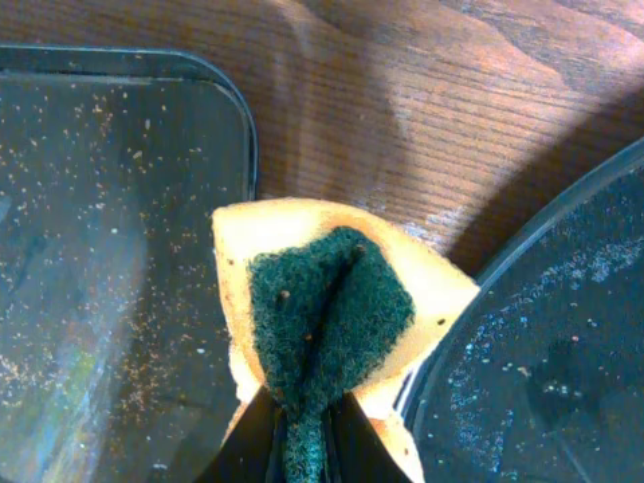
1. How far is the point at (205, 223) from where the picture was taken in mm?
177 mm.
2. Next: the point at (247, 167) or the point at (619, 397), which is closer to the camera?
The point at (247, 167).
3. depth from camera for the point at (412, 161)
Report lengths in mm.
171 mm.
